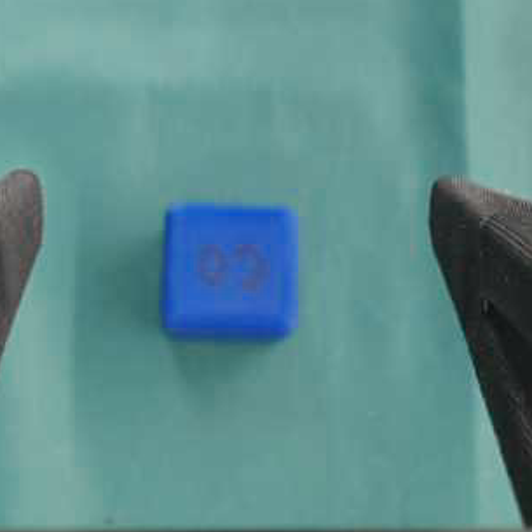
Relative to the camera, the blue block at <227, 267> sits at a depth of 32 cm.
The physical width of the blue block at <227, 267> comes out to 4 cm.
